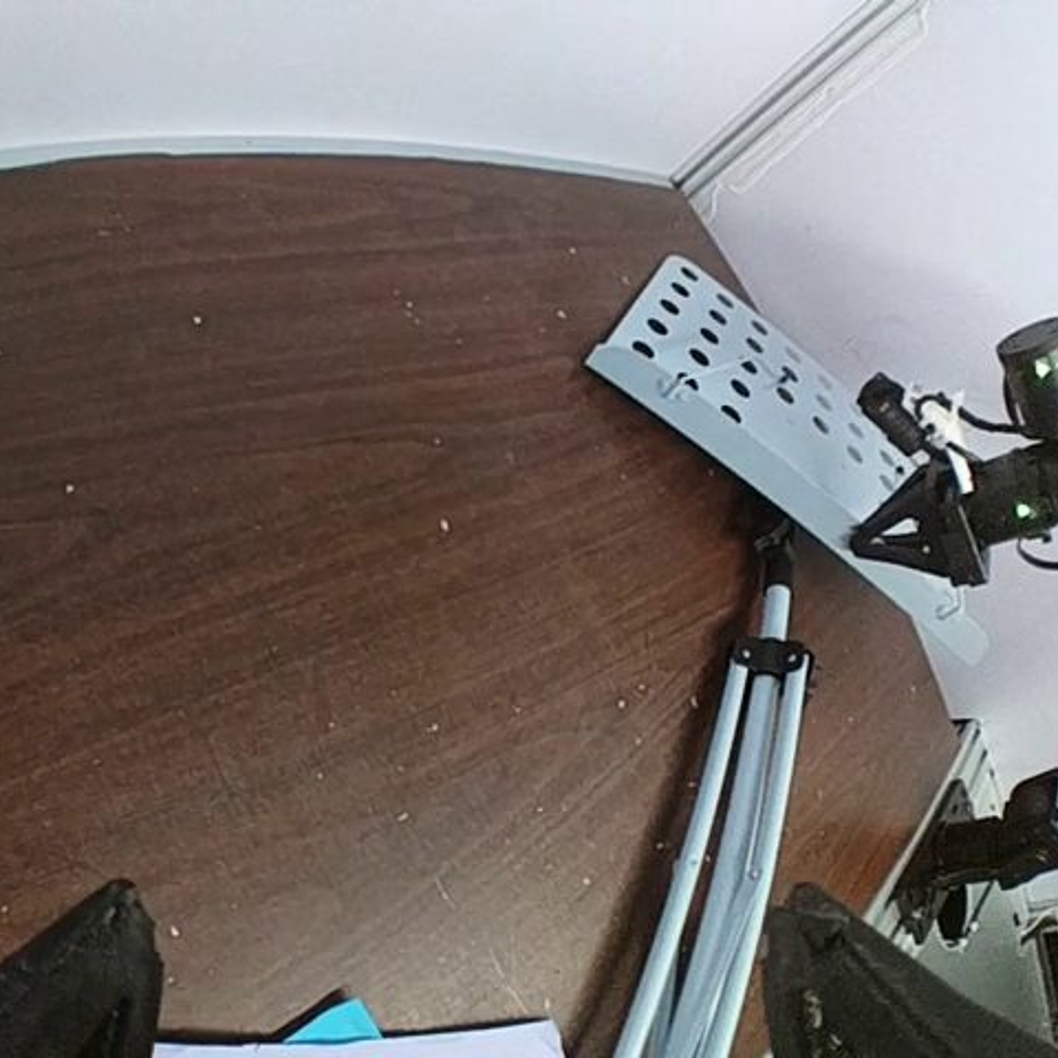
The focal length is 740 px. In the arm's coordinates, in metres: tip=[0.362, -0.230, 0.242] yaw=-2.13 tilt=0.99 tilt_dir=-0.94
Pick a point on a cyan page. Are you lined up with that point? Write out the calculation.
Cyan page: at (331, 1021)
Spot straight below the gripper: (185, 893)
Error right in the picture ≈ 0.067 m
Error up in the picture ≈ -0.055 m
Picture right, in the arm's axes = (cos(yaw), sin(yaw)) = (cos(-2.13), sin(-2.13)) = (-0.531, -0.848)
Picture up, in the arm's axes = (-sin(yaw), cos(yaw)) = (0.848, -0.531)
Move = error right × picture right + error up × picture up = 0.067 × (-0.531, -0.848) + (-0.055) × (0.848, -0.531) = (-0.082, -0.028) m
Target = tip + move = (0.362, -0.230) + (-0.082, -0.028) = (0.280, -0.258) m
Distance to move = √((-0.082)² + (-0.028)²) = 0.087 m
Lined up (within 0.02 m)? 0.087 ≥ 0.02, so no
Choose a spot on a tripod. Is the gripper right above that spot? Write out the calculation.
Tripod: at (735, 796)
Spot straight below the gripper: (185, 893)
Error right in the picture ≈ 0.323 m
Error up in the picture ≈ 0.061 m
Picture right, in the arm's axes = (cos(yaw), sin(yaw)) = (cos(-2.13), sin(-2.13)) = (-0.531, -0.848)
Picture up, in the arm's axes = (-sin(yaw), cos(yaw)) = (0.848, -0.531)
Move = error right × picture right + error up × picture up = 0.323 × (-0.531, -0.848) + 0.061 × (0.848, -0.531) = (-0.120, -0.306) m
Target = tip + move = (0.362, -0.230) + (-0.120, -0.306) = (0.242, -0.536) m
Distance to move = √((-0.120)² + (-0.306)²) = 0.329 m
Lined up (within 0.02 m)? 0.329 ≥ 0.02, so no
